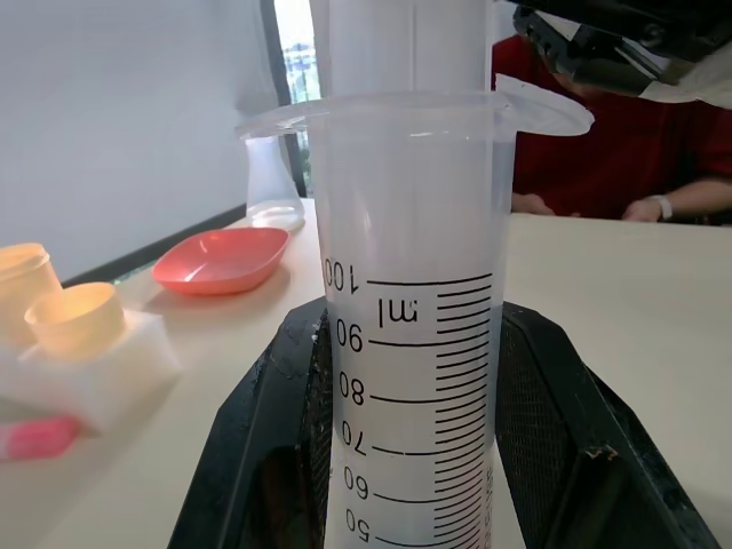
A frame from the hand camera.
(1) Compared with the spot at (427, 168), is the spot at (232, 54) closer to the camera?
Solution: no
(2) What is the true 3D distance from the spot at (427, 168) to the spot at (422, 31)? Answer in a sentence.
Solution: From the spot at (427, 168) to the spot at (422, 31) it is 2.1 cm.
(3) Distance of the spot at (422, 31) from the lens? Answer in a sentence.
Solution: The spot at (422, 31) has a depth from the camera of 6.9 cm.
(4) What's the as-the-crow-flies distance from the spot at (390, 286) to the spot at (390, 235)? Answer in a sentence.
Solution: A string stretched from the spot at (390, 286) to the spot at (390, 235) would measure 0.8 cm.
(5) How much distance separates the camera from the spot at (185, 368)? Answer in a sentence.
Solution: From the lens, the spot at (185, 368) is about 37.4 cm away.
